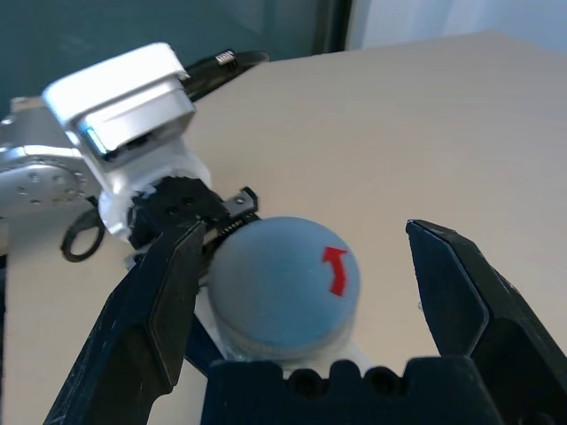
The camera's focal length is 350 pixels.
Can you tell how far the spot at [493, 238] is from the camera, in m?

Approximately 0.380m

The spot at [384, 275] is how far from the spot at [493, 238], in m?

Approximately 0.144m

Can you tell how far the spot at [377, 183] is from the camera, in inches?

Approximately 17.6in

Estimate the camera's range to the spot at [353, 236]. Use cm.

Approximately 37.7cm

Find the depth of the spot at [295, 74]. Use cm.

Approximately 70.6cm

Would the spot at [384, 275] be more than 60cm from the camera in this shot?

Nope

